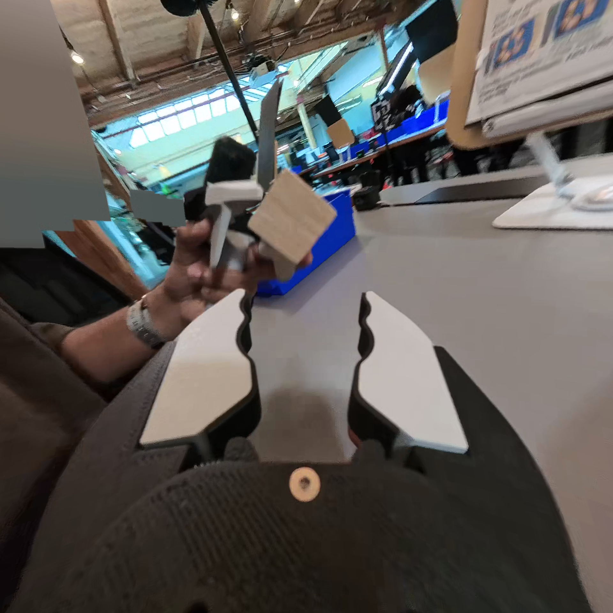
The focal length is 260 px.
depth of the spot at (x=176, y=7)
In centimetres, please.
148.1

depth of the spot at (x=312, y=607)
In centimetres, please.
3.7

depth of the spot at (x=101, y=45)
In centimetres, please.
381.0

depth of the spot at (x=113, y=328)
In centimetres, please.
30.5

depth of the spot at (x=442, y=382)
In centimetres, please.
7.8

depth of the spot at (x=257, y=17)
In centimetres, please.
462.2

